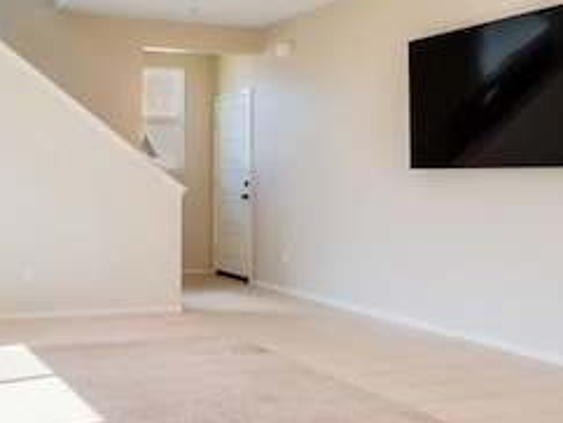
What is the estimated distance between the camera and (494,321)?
5342 millimetres

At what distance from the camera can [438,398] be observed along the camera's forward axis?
13.2 feet

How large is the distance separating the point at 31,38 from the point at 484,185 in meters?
4.21

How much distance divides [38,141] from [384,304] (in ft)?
9.78

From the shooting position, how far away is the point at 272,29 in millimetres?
7527

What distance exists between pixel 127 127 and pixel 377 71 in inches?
101

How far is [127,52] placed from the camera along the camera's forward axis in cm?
719

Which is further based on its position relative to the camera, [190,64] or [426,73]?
[190,64]

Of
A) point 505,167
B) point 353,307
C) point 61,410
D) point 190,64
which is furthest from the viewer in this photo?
point 190,64

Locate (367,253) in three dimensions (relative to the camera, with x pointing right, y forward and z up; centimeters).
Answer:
(65, 638, -33)

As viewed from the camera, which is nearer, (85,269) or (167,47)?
(85,269)

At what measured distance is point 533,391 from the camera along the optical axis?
4268 millimetres

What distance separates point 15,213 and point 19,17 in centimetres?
235

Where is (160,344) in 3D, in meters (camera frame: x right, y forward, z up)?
(-0.80, 4.91, -0.87)

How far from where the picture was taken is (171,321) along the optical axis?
5743 millimetres

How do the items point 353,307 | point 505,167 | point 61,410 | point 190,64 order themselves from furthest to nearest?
point 190,64 > point 353,307 > point 505,167 > point 61,410

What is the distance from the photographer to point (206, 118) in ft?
28.5

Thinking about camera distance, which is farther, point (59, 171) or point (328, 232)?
point (328, 232)

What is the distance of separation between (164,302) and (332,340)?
156cm

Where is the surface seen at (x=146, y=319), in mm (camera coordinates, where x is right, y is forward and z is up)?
(-1058, 5803, -831)

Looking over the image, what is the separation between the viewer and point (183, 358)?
4558 mm

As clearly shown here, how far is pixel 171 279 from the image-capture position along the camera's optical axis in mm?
6232

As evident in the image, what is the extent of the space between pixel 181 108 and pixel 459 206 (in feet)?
13.0
